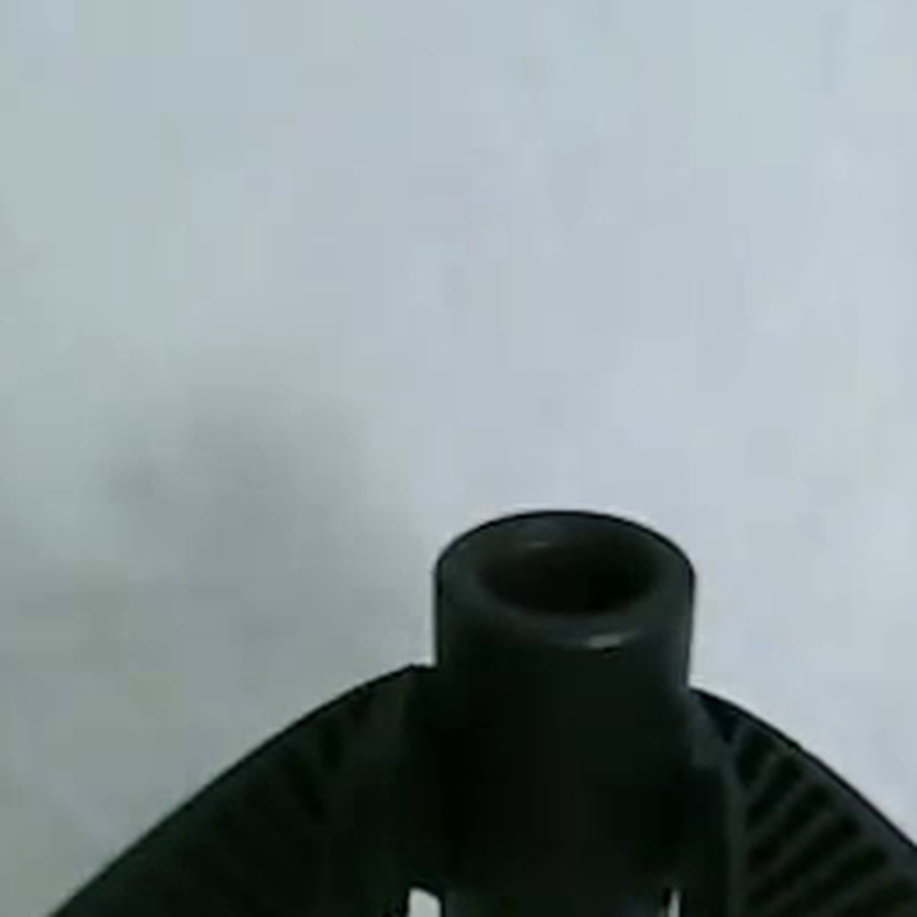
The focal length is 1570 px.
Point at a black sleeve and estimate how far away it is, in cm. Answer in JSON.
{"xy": [558, 747], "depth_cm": 11.8}
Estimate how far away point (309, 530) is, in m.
0.174
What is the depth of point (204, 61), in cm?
18.3
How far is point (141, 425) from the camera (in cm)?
17.5
